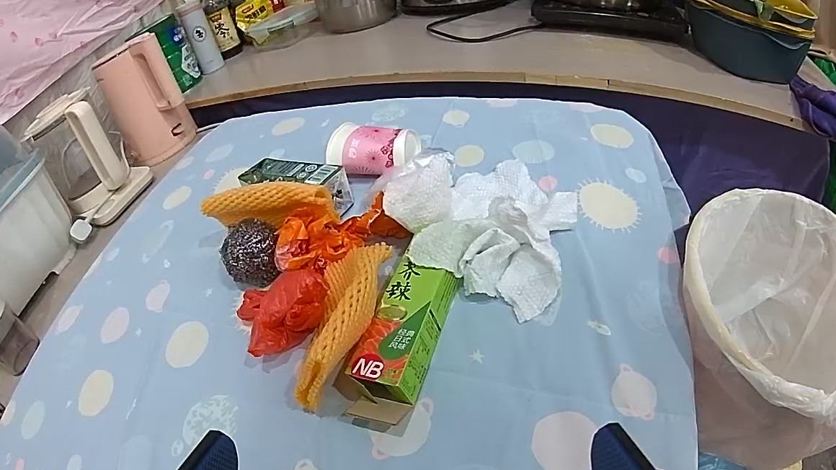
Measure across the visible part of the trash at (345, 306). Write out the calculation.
Actual size ≈ 12.4 cm
Edges: (315, 410), (363, 246)
Size in pixels = sqrt((363 - 315)^2 + (410 - 246)^2) = 171 px
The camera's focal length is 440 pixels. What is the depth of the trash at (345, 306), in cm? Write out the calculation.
Depth = focal length * actual size / size in pixels = 440 * 12.4 / 171 = 31.9 cm
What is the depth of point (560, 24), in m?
0.63
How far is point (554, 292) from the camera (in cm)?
32.6
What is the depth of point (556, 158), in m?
0.43
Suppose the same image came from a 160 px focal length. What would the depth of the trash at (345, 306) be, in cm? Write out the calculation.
Depth = focal length * actual size / size in pixels = 160 * 12.4 / 171 = 11.6 cm
